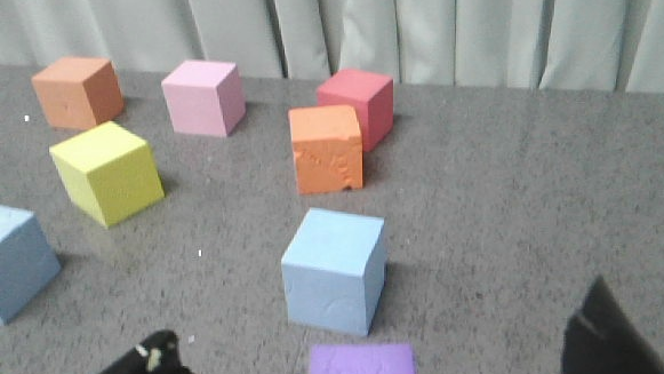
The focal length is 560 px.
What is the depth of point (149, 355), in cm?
10.0
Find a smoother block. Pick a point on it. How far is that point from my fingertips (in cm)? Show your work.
Where the fingertips would meet: pixel (376, 366), depth ≈ 11.7 cm
Smoother block: pixel (334, 260), depth ≈ 37.8 cm
Ahead = object depth − fingertip depth = 37.8 − 11.7 = 26.1 cm
Right of the fingertips ≈ -2.2 cm
Down from the fingertips ≈ 0.1 cm
Total distance = √(ahead² + right² + down²) = √(26.1² + (-2.2)² + 0.1²) = 26.2 cm
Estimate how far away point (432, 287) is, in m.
0.438
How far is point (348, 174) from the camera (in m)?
0.531
